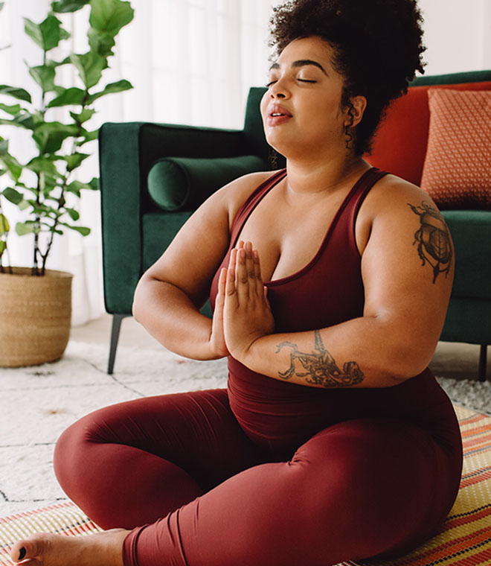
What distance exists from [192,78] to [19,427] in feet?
7.50

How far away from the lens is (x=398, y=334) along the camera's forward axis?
2.74 feet

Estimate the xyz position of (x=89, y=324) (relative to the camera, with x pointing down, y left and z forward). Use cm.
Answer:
(19, 71, 304)

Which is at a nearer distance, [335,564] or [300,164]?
[335,564]

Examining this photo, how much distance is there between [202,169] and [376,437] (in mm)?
1391

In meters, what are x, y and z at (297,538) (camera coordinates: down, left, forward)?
(0.30, -0.06, 0.80)

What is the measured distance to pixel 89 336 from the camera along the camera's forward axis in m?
2.77

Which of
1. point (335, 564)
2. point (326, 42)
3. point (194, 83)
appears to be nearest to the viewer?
point (335, 564)

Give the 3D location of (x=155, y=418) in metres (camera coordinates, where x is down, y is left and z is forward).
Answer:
(0.22, 0.15, 1.09)

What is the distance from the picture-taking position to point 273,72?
1006 mm

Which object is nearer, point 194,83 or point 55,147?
point 55,147

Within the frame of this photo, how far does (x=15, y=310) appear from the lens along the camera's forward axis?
218cm

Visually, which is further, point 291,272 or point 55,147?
point 55,147

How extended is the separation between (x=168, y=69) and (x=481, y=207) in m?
1.86

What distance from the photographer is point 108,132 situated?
7.00 feet

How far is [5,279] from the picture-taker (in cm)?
217

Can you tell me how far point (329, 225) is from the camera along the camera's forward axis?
0.96m

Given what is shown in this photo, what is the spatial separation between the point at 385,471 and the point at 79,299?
2361 mm

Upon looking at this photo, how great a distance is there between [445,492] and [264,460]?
0.29 m

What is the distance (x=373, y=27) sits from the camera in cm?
94

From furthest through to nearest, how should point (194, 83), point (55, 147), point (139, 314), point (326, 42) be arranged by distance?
point (194, 83), point (55, 147), point (139, 314), point (326, 42)

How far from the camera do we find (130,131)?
2.11 metres

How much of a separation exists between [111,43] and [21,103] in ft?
2.38
